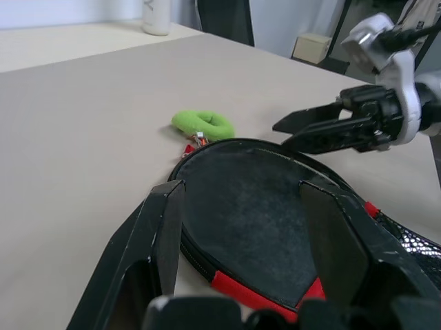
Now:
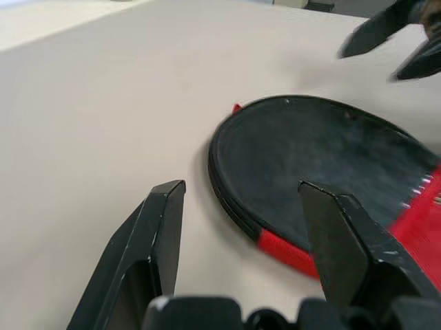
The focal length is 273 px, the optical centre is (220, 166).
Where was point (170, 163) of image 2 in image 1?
hidden
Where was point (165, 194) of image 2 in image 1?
on the gripper
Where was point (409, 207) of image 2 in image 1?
hidden
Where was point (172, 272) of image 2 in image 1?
on the gripper
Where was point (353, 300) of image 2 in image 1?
on the gripper
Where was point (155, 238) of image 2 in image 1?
on the gripper
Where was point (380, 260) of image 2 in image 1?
on the gripper
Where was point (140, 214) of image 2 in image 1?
on the gripper
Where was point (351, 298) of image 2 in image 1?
on the gripper
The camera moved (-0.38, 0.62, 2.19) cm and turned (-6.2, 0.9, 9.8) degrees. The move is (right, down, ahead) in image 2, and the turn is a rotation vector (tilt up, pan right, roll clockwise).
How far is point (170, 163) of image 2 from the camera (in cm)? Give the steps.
Same point in image 1: hidden, so can't triangulate
Depth by eye ~ 22.4 cm
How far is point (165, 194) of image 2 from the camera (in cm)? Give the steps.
Same point in image 1: it moves with the camera, so can't triangulate
Depth by eye ~ 7.8 cm
